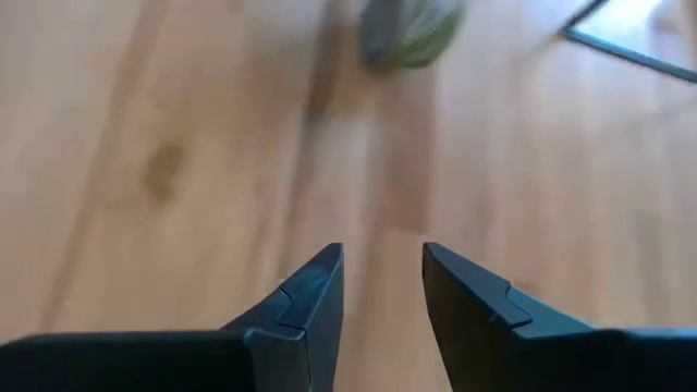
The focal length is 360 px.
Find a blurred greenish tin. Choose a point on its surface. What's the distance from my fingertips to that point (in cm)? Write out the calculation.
Where the fingertips would meet: at (390, 258), depth ≈ 10.9 cm
Blurred greenish tin: at (413, 32), depth ≈ 23.7 cm
Forward = object depth − fingertip depth = 23.7 − 10.9 = 12.8 cm
Right of the fingertips ≈ 2.7 cm
Down from the fingertips ≈ -13.0 cm
Total distance = √(forward² + right² + down²) = √(12.8² + 2.7² + (-13.0)²) = 18.4 cm
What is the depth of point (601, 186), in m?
0.27
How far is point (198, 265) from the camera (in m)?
0.17
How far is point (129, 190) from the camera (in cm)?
17.3
